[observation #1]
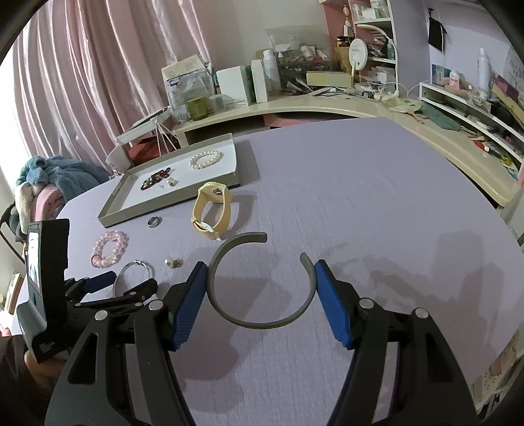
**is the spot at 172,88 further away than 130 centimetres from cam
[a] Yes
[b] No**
[b] No

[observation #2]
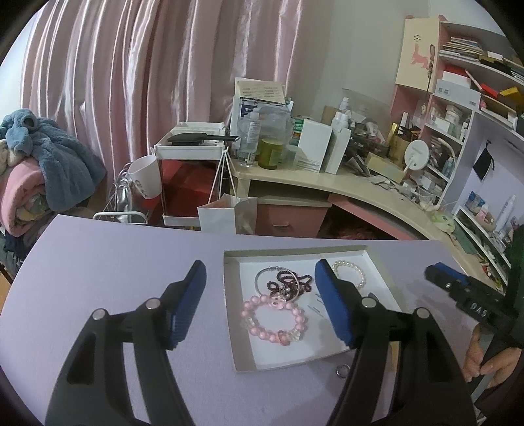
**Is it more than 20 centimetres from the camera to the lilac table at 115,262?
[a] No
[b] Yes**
[b] Yes

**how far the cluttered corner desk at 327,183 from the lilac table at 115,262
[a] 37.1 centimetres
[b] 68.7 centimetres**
[b] 68.7 centimetres

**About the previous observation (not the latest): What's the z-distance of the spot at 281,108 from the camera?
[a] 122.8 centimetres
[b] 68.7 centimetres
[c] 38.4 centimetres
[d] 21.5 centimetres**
[b] 68.7 centimetres

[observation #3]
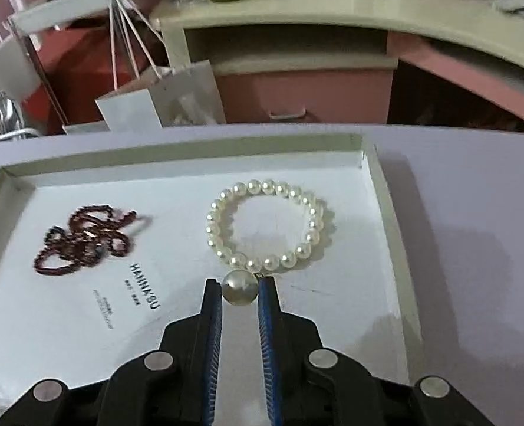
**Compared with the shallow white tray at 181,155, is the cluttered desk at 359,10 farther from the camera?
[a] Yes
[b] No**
[a] Yes

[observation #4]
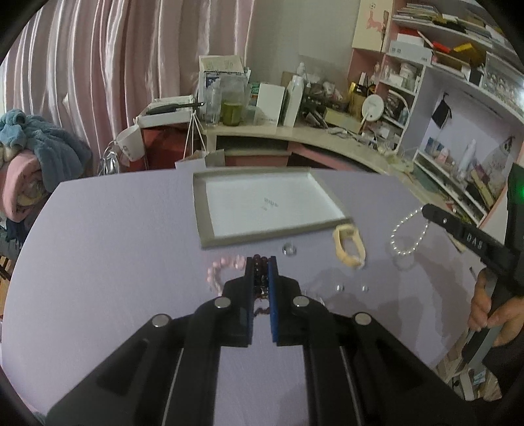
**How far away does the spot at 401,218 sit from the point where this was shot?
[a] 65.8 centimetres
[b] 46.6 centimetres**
[b] 46.6 centimetres

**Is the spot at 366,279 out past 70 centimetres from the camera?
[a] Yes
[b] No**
[b] No

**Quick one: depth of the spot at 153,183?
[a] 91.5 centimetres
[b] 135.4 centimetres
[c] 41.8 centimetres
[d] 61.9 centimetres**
[c] 41.8 centimetres

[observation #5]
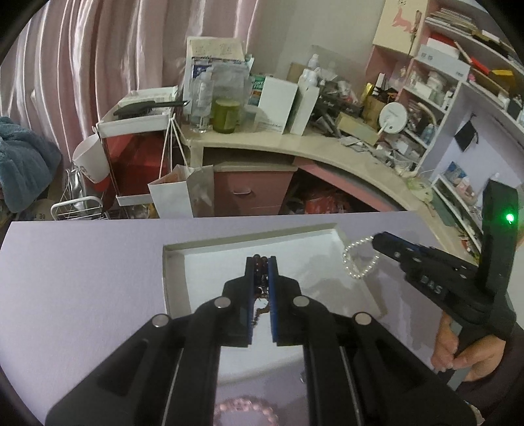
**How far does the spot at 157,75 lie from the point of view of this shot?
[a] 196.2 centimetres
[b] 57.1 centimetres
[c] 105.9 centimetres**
[b] 57.1 centimetres

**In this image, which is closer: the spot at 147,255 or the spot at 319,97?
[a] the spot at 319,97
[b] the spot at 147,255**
[b] the spot at 147,255

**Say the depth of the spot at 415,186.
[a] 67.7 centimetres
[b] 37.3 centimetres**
[a] 67.7 centimetres

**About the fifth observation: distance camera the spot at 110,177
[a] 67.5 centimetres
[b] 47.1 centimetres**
[b] 47.1 centimetres

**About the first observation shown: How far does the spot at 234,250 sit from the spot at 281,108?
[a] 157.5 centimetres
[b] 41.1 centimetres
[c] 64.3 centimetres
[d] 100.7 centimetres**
[c] 64.3 centimetres

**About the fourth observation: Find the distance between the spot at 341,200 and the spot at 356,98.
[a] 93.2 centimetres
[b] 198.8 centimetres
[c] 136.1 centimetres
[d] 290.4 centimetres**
[a] 93.2 centimetres

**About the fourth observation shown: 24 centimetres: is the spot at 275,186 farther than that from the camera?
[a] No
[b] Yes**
[b] Yes

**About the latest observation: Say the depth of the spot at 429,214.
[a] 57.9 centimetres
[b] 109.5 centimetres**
[a] 57.9 centimetres

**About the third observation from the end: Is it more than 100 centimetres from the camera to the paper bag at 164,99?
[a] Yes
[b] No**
[b] No

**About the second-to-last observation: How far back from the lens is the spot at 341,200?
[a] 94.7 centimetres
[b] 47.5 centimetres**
[b] 47.5 centimetres

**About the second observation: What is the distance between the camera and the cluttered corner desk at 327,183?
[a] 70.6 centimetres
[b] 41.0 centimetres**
[a] 70.6 centimetres

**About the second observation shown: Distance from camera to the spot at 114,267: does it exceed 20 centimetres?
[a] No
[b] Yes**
[b] Yes

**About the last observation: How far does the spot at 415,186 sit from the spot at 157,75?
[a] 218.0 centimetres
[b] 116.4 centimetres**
[b] 116.4 centimetres

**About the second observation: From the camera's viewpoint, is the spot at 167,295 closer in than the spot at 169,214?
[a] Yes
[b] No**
[a] Yes

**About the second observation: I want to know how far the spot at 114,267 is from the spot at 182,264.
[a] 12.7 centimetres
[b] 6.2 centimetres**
[a] 12.7 centimetres

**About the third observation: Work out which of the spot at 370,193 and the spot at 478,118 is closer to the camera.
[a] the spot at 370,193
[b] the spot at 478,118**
[a] the spot at 370,193

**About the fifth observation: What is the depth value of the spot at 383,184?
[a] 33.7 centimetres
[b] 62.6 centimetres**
[b] 62.6 centimetres

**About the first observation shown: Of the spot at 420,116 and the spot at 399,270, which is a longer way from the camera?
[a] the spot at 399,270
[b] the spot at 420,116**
[b] the spot at 420,116

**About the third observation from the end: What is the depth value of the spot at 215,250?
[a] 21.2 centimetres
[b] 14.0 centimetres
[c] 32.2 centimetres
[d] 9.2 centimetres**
[a] 21.2 centimetres

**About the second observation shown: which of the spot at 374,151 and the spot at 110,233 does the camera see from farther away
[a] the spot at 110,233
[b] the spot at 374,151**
[b] the spot at 374,151

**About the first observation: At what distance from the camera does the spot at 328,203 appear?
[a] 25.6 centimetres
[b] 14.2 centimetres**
[a] 25.6 centimetres

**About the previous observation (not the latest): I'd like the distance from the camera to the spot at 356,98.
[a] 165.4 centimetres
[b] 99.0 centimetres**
[b] 99.0 centimetres

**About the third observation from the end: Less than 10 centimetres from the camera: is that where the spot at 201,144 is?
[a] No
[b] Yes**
[a] No

